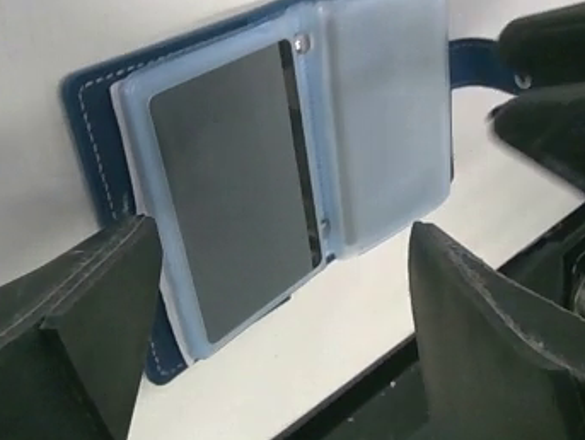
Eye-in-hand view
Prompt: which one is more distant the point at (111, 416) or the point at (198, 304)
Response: the point at (198, 304)

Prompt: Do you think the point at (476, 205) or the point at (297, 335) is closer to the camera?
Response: the point at (297, 335)

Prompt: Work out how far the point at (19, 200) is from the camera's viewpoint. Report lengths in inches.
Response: 6.5 inches

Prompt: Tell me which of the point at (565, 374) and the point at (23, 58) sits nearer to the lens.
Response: the point at (565, 374)

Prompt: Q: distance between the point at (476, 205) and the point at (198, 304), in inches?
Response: 6.9 inches

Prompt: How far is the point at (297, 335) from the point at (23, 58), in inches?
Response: 5.8 inches

